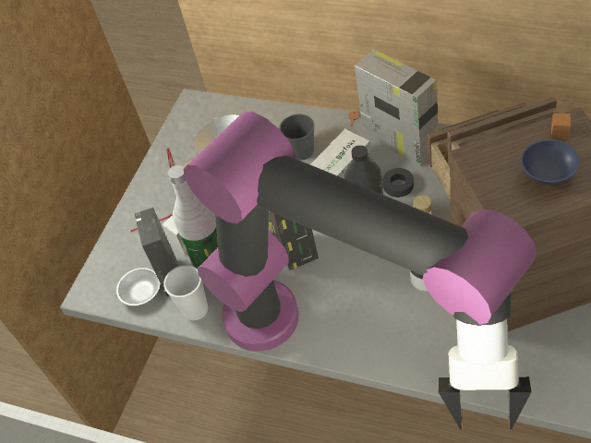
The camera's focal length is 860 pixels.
- the surface at column 200, row 352/the box @ column 155, row 244 closer to camera: the box @ column 155, row 244
- closer: the cup @ column 299, row 135 or the bottle @ column 192, row 220: the bottle
- camera proximity the surface at column 75, row 257 vs the cube @ column 560, row 125: the cube @ column 560, row 125
- nearer of the surface at column 548, row 108 and the surface at column 437, row 230: the surface at column 437, row 230
